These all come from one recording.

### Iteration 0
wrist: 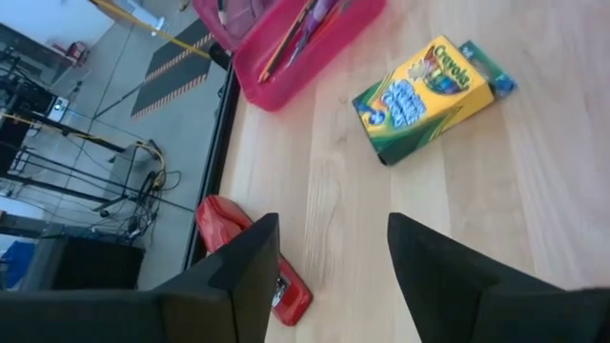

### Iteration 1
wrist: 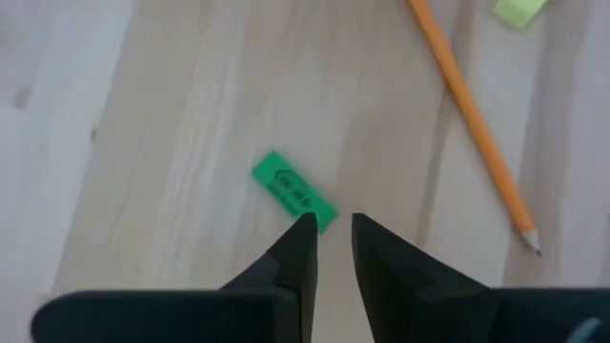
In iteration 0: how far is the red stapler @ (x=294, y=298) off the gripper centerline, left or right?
2.2 centimetres to the left

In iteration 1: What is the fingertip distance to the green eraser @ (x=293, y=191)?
5.3 centimetres

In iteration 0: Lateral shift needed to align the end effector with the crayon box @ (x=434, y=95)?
9.0 centimetres to the right

